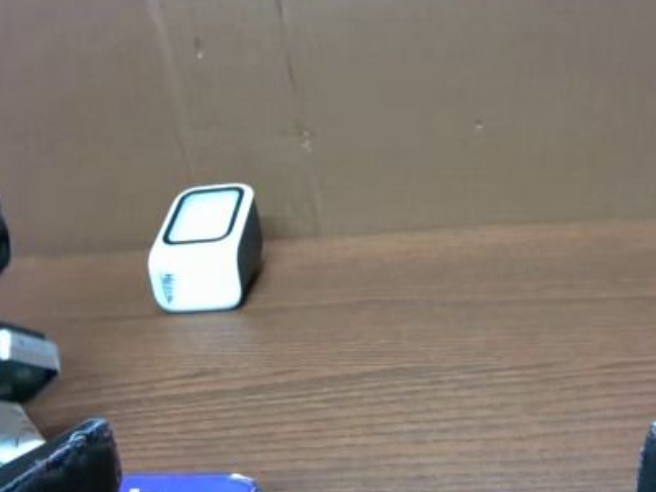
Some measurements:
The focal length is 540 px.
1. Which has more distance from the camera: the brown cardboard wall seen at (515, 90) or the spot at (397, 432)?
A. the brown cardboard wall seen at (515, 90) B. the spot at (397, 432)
A
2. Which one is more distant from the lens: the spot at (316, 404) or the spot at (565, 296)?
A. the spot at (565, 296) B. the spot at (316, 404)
A
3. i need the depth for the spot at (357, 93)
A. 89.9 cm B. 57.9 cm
B
